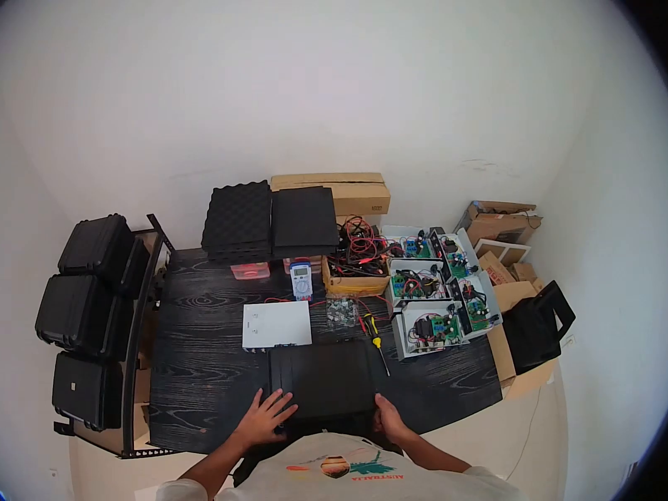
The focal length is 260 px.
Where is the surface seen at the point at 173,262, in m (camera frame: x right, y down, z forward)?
(-0.661, 0.049, 0.912)

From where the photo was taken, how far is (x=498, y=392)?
68.7cm

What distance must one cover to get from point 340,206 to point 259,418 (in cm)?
91.2

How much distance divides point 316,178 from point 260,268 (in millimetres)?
557

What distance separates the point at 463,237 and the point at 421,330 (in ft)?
1.426

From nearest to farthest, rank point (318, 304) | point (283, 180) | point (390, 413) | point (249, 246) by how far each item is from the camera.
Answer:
1. point (390, 413)
2. point (249, 246)
3. point (318, 304)
4. point (283, 180)

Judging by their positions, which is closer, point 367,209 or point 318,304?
point 318,304

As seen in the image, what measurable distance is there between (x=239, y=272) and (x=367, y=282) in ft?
1.468

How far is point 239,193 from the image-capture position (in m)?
0.776

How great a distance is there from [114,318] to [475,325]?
1185 mm

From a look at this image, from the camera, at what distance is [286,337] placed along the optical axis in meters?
0.700

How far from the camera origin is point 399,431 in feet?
1.548

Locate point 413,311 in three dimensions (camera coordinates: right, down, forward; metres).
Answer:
(0.253, 0.189, 0.766)

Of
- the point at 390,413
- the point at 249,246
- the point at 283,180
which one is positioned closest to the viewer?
the point at 390,413

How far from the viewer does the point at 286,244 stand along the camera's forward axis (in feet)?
2.392

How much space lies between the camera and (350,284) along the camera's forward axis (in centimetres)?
78.5

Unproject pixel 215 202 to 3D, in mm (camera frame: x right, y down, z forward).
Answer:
(-381, -156, 755)

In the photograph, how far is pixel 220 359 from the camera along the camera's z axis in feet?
2.291

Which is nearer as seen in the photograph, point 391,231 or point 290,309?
point 290,309

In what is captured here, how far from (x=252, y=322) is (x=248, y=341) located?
6.0 centimetres

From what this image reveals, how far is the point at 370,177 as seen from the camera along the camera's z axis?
124.8 cm

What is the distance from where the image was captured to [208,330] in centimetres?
74.5
